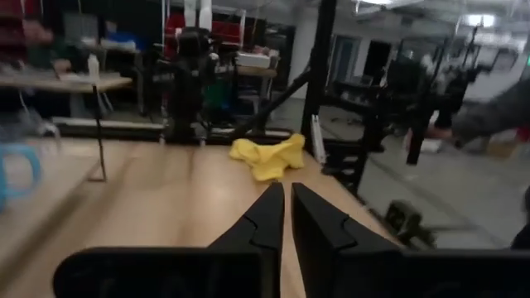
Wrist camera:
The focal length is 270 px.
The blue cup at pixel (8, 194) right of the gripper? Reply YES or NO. NO.
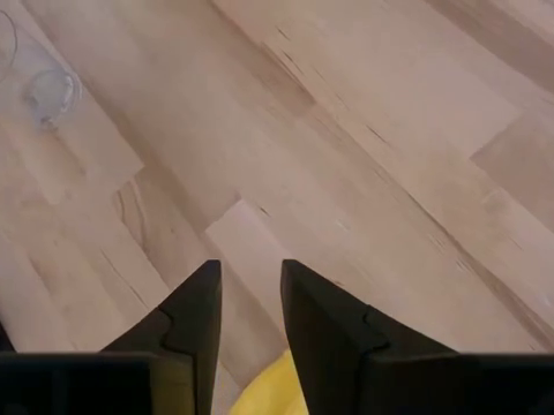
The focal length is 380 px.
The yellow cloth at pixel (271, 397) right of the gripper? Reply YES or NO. YES.
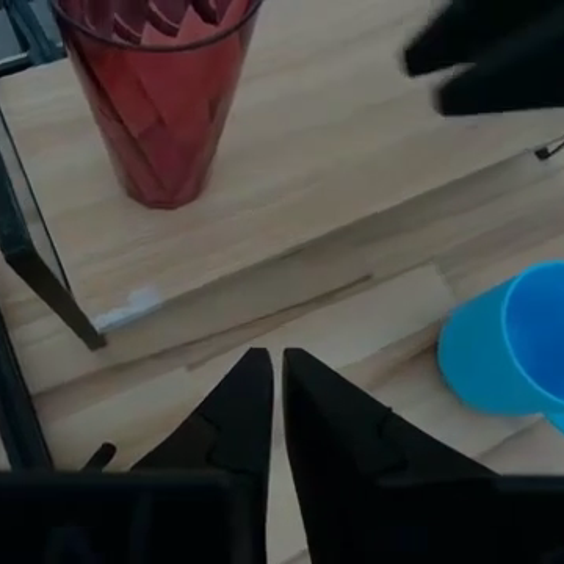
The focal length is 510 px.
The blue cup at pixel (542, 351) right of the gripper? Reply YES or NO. YES.
